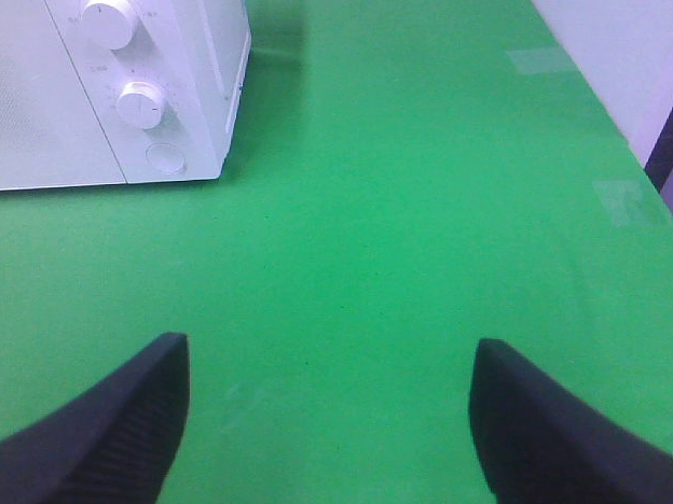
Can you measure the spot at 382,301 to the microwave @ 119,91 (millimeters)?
Roughly 277 mm in a straight line.

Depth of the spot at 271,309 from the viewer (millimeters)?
438 mm.

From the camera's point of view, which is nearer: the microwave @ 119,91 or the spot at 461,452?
The spot at 461,452 sits closer.

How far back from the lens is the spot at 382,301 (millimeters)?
The spot at 382,301 sits about 436 mm away.

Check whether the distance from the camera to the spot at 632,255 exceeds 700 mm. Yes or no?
no

